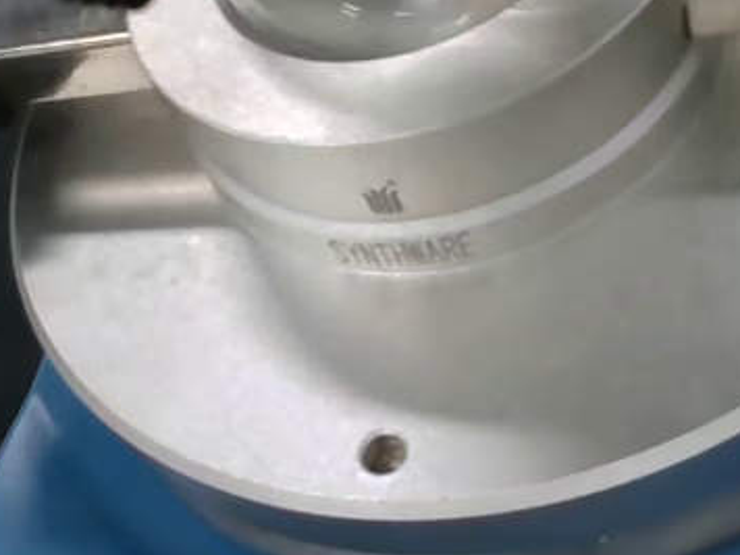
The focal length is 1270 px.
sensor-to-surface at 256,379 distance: 17 centimetres
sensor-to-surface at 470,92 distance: 15 centimetres
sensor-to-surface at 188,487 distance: 17 centimetres
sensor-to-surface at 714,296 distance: 15 centimetres
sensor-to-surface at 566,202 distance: 16 centimetres
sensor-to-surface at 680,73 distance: 16 centimetres
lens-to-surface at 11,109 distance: 19 centimetres
